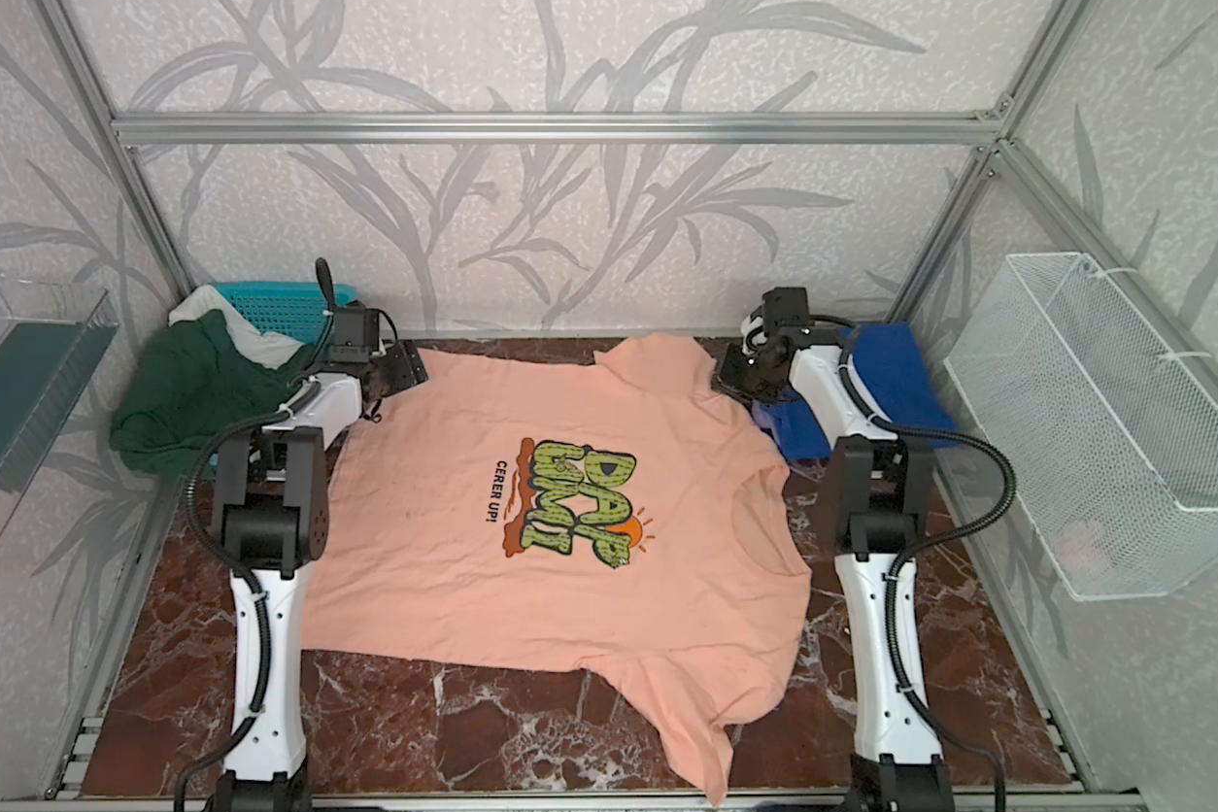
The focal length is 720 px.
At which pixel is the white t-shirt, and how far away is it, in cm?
(271, 350), 121.0 cm
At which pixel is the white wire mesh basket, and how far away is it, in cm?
(1112, 417), 66.4 cm
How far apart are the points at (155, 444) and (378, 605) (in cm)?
37.4
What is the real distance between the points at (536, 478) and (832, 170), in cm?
63.2
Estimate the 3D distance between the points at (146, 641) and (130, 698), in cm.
6.9
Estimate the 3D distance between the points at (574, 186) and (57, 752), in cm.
100.4
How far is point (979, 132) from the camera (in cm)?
96.8
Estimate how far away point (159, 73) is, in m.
0.931
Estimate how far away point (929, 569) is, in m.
0.965
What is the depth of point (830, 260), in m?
1.180
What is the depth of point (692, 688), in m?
0.852
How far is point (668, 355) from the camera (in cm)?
122.3
